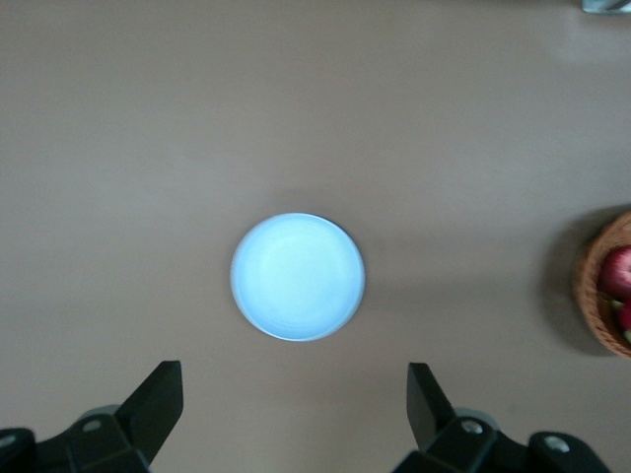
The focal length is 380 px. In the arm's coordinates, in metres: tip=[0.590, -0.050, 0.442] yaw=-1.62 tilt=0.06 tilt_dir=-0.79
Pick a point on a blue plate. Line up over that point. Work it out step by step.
Blue plate: at (297, 278)
Spot straight below the gripper: (302, 267)
Gap right in the picture ≈ -0.008 m
Gap up in the picture ≈ -0.017 m
Picture right, in the arm's axes = (cos(yaw), sin(yaw)) = (cos(-1.62), sin(-1.62)) = (-0.049, -0.999)
Picture up, in the arm's axes = (-sin(yaw), cos(yaw)) = (0.999, -0.049)
Move = gap right * picture right + gap up * picture up = -0.008 * (-0.049, -0.999) + (-0.017) * (0.999, -0.049) = (-0.017, 0.009) m
New position = tip + move = (0.590, -0.050) + (-0.017, 0.009) = (0.573, -0.041) m
Distance to move = sqrt((-0.017)^2 + 0.009^2) = 0.019 m
Lined up before the move (within 0.02 m)? 0.019 < 0.02, so yes
